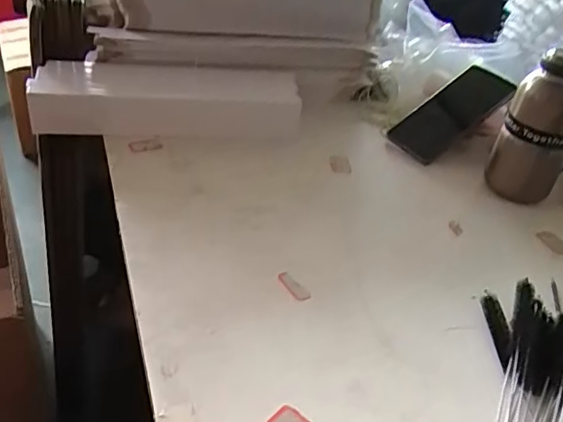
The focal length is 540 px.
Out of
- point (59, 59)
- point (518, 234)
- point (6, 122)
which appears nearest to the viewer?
point (518, 234)

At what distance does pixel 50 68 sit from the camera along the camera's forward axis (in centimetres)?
65.7

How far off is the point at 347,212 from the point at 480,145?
0.216m

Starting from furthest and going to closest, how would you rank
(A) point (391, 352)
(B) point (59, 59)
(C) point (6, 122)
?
(C) point (6, 122) > (B) point (59, 59) > (A) point (391, 352)

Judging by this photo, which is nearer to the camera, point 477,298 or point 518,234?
point 477,298

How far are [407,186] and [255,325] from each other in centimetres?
26.8

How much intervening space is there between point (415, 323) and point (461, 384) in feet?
0.217

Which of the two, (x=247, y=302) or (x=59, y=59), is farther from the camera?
(x=59, y=59)

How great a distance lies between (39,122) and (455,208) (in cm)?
47.2

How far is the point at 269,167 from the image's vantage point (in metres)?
0.599

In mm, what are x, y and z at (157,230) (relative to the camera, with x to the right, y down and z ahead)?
(-121, 19, 522)

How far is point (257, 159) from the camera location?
2.001 feet

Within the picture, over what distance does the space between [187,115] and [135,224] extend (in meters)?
0.172

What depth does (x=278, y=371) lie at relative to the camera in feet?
1.292

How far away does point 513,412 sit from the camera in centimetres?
37.5

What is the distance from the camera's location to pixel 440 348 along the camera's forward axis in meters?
0.424

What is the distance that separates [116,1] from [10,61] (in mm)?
1219

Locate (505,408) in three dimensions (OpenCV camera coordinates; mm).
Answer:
(157, 139, 377)

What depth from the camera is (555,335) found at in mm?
421

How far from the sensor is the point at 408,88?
0.740 m

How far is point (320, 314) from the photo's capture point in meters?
0.445

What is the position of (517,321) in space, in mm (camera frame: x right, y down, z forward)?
(190, 89, 433)

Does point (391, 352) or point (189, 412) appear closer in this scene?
point (189, 412)
